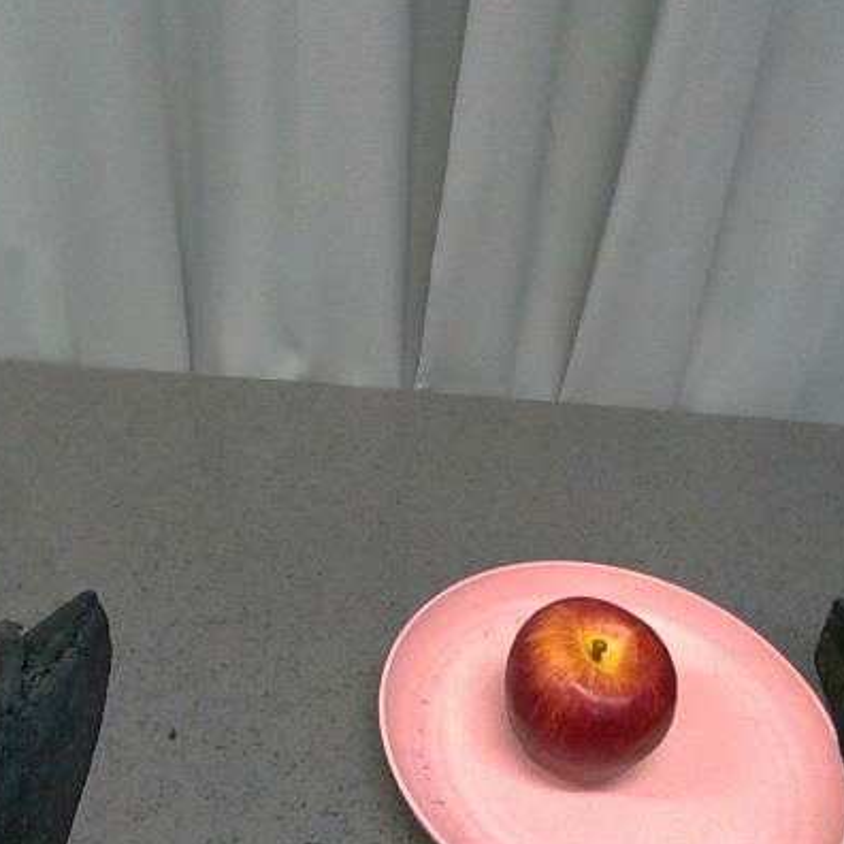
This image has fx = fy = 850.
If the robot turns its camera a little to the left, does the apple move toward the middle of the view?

no

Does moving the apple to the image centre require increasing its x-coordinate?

no

